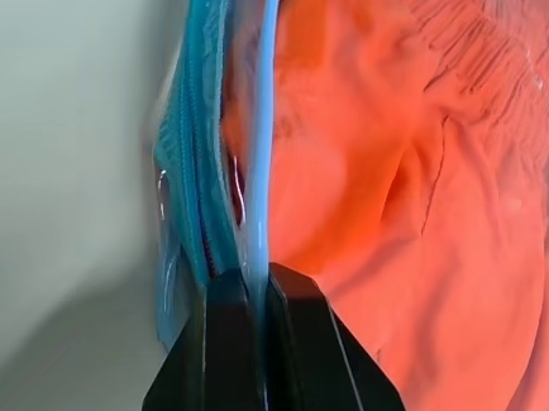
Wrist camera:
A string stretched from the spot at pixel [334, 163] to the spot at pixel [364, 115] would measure 0.018 m.
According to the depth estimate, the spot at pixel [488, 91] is 0.172 m from the camera.
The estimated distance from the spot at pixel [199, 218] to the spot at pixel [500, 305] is 0.099 m.
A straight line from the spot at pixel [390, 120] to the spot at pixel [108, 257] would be 0.080 m long.
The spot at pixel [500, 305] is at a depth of 0.148 m.
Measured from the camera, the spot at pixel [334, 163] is 0.119 m away.
